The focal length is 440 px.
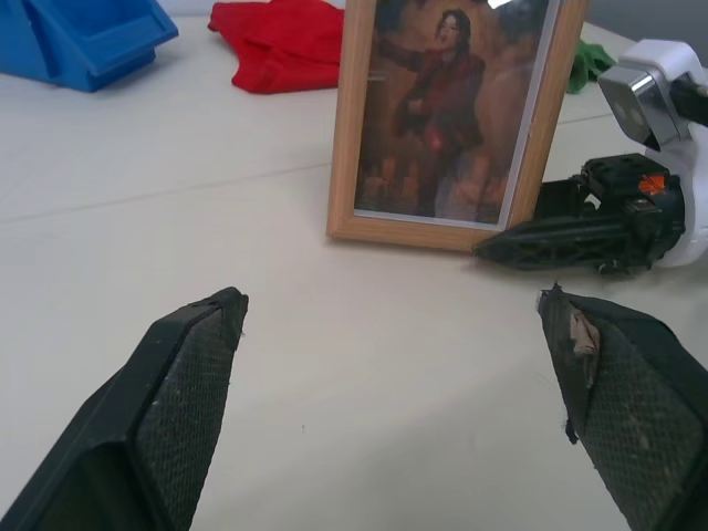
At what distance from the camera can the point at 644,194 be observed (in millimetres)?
227

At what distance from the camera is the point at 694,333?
0.734ft

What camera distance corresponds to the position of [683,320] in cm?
22.9

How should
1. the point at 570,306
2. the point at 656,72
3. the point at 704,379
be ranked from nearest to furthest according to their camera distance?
the point at 704,379
the point at 570,306
the point at 656,72

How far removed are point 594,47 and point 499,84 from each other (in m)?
0.353

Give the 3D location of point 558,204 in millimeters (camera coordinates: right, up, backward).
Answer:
(124, 38, -263)

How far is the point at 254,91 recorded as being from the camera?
412 millimetres

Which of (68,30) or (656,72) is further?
(68,30)

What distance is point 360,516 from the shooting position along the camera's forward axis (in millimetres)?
149

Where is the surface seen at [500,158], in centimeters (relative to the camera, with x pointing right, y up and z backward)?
(8.1, 6.0, -24.1)

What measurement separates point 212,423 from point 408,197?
0.191m

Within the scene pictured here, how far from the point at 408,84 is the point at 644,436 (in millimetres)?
206

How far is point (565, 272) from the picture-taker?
0.840 ft

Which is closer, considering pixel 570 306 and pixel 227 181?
pixel 570 306

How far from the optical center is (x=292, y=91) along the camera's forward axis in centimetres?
42.2

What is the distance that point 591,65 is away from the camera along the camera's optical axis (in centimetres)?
46.9

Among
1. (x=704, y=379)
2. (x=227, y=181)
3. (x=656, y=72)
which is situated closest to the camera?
(x=704, y=379)

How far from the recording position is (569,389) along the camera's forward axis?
87mm

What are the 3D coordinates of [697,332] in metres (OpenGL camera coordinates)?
(0.179, -0.034, -0.224)

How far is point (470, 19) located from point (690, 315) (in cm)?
19.5

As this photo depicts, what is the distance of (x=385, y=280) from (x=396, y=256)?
0.073 ft

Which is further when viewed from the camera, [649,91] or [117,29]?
[117,29]

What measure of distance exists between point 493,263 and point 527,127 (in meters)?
0.079
